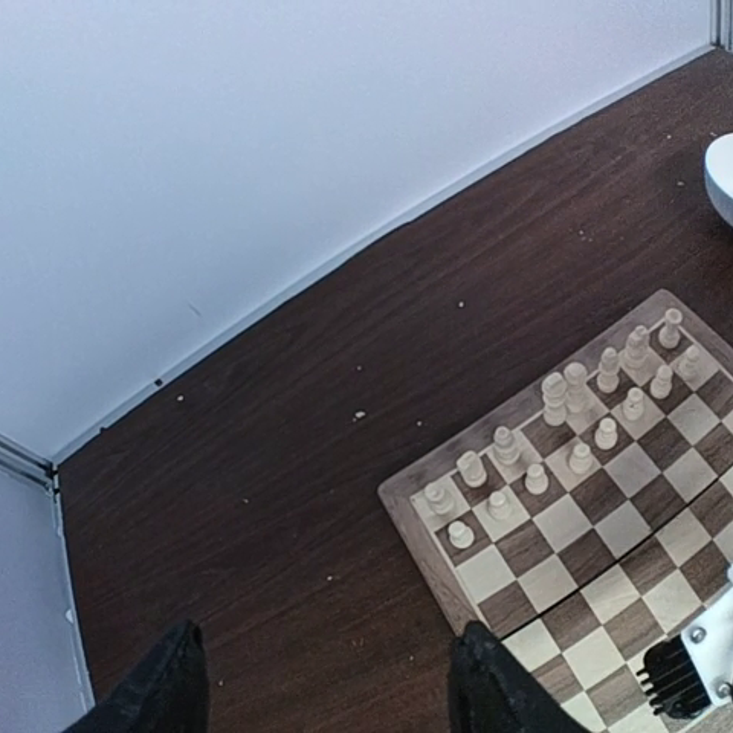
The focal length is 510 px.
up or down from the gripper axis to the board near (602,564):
down
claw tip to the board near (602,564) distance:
10.5 inches
